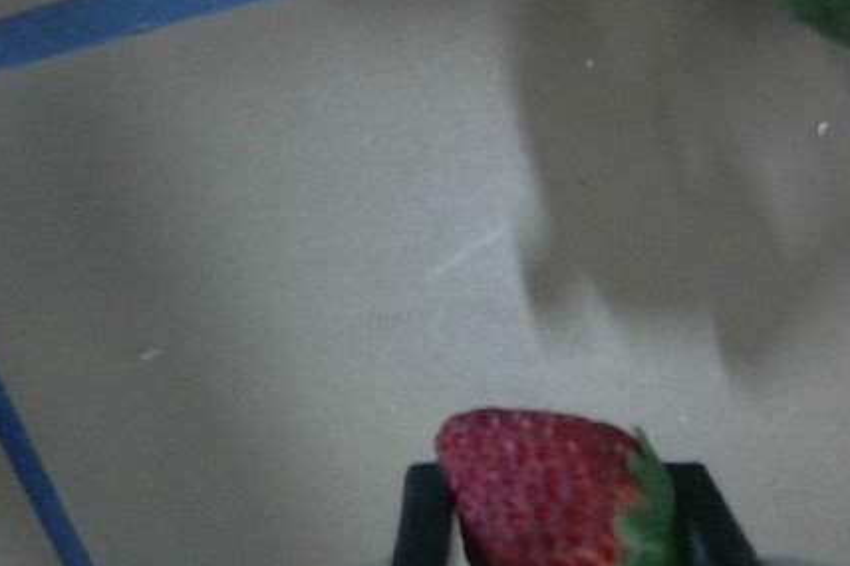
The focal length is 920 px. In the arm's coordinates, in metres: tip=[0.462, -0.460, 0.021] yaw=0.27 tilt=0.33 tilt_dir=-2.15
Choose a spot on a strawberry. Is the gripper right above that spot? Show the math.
Strawberry: pixel (547, 509)
Where the gripper would land: (559, 519)
Offset right in the picture ≈ 0.004 m
Offset up in the picture ≈ 0.023 m
Picture right, in the arm's axes = (cos(yaw), sin(yaw)) = (cos(0.27), sin(0.27)) = (0.964, 0.267)
Picture up, in the arm's axes = (-sin(yaw), cos(yaw)) = (-0.267, 0.964)
Move = offset right × picture right + offset up × picture up = 0.004 × (0.964, 0.267) + 0.023 × (-0.267, 0.964) = (-0.002, 0.023) m
Target = tip + move = (0.462, -0.460) + (-0.002, 0.023) = (0.460, -0.437) m
Length of the move = √((-0.002)² + 0.023²) = 0.023 m
Lined up (within 0.02 m)? 0.023 ≥ 0.02, so no
